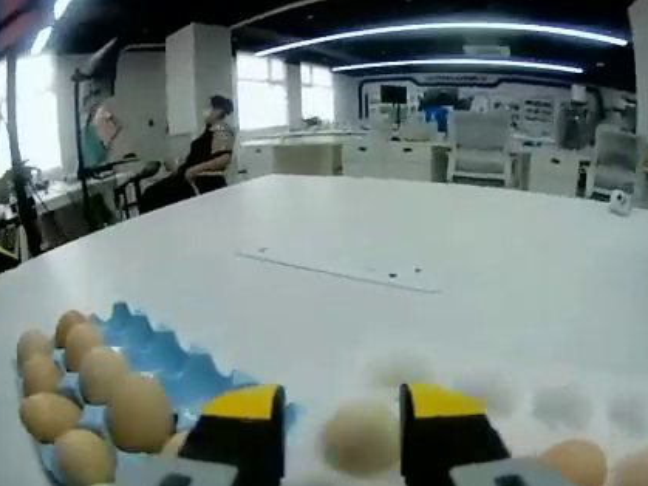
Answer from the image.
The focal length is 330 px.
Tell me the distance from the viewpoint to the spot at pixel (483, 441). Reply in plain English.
From the viewpoint of this photo, the spot at pixel (483, 441) is 6.2 centimeters away.
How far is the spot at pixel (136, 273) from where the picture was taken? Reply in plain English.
From the lens, the spot at pixel (136, 273) is about 30.3 centimeters away.
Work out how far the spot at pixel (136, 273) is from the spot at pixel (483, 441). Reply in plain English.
Taking depth into account, the spot at pixel (136, 273) and the spot at pixel (483, 441) are 33.8 centimeters apart.
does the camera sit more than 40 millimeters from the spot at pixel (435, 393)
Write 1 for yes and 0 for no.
1
